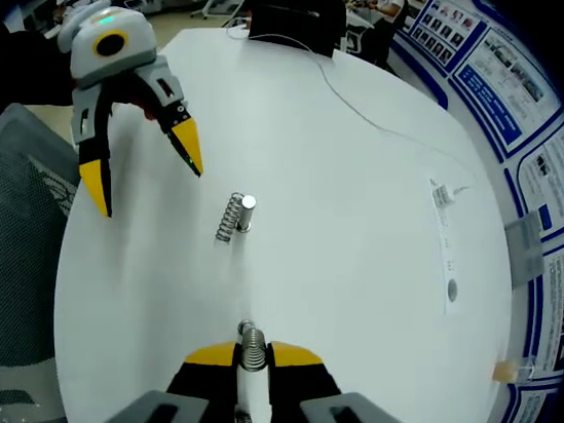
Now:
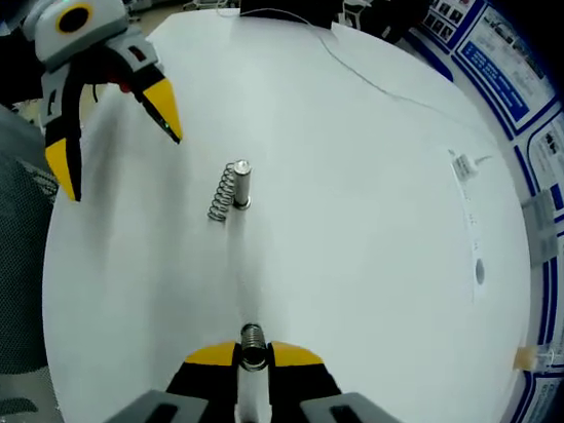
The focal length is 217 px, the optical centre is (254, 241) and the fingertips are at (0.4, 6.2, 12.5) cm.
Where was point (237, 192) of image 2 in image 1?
[241, 219]
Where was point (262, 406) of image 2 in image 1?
[261, 405]
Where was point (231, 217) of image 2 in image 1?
[234, 238]
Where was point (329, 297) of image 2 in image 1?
[314, 306]
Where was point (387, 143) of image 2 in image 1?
[371, 175]
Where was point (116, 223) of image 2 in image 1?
[132, 235]
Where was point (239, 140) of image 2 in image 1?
[244, 164]
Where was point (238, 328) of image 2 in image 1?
[236, 327]
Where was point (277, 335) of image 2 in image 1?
[272, 336]
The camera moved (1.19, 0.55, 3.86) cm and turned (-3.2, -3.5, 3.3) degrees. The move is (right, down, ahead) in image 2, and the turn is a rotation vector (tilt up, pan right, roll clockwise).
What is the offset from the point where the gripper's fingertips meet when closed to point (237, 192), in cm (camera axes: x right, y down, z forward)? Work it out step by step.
Same point in image 1: (241, 219)
Lens distortion: small
Corrected for the turn = (241, 219) rotated by (3.2, 3.5, -3.3) degrees = (253, 207)
Parallax in x = 253 - 237 = 16 px
Pixels from centre = 253 - 254 = -1 px
Depth = (focal length * move right - pixels from centre * move ahead) / parallax = (217 * 1.19 - (-1) * 3.86) / 16 = (258.23 - (-3.86)) / 16 = 262.09 / 16 = 16.4 cm
Right of the camera = (x - centre x) * depth / focal length = (237 - 254) * 16.4 / 217 = -1.3 cm
Down from the camera = (y - centre y) * depth / focal length = (192 - 241) * 16.4 / 217 = -3.7 cm
From the fingertips = (right, down, depth) - fingertips = (-1.3, -3.7, 16.4) - (0.4, 6.2, 12.5) = (-1.7, -9.9, 3.9) cm
Between the fingers? no
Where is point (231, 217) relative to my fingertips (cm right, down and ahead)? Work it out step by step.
Same point in image 1: (234, 238)
Lens distortion: small
Corrected for the turn = (234, 238) rotated by (3.2, 3.5, -3.3) degrees = (247, 227)
Parallax in x = 247 - 231 = 16 px
Pixels from centre = 247 - 254 = -7 px
Depth = (focal length * move right - pixels from centre * move ahead) / parallax = (217 * 1.19 - (-7) * 3.86) / 16 = (258.23 - (-27.02)) / 16 = 285.25 / 16 = 17.8 cm
Right of the camera = (x - centre x) * depth / focal length = (231 - 254) * 17.8 / 217 = -1.9 cm
Down from the camera = (y - centre y) * depth / focal length = (217 - 241) * 17.8 / 217 = -2.0 cm
From the fingertips = (right, down, depth) - fingertips = (-1.9, -2.0, 17.8) - (0.4, 6.2, 12.5) = (-2.3, -8.2, 5.3) cm
Between the fingers? no
